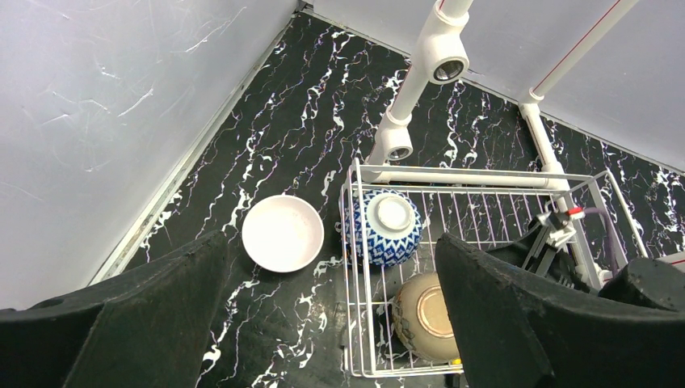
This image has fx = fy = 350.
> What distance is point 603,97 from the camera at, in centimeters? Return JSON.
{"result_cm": 68.5}
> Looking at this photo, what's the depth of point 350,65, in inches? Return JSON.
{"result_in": 27.7}
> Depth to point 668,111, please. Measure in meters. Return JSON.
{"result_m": 0.665}
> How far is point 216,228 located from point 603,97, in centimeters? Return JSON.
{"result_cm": 76.8}
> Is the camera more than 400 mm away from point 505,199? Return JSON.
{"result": true}
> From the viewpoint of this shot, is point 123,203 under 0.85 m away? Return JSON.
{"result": true}
